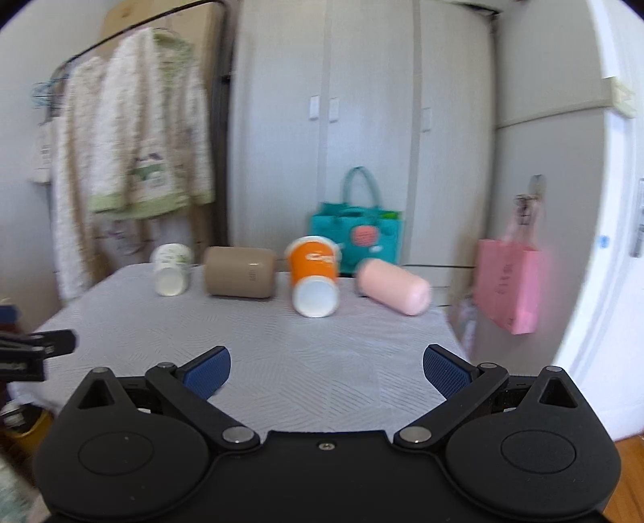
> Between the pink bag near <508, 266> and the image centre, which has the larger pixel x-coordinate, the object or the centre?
The object
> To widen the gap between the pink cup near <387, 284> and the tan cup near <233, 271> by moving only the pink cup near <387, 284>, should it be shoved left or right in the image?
Right
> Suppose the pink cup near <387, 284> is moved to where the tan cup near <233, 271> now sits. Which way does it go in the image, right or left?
Left
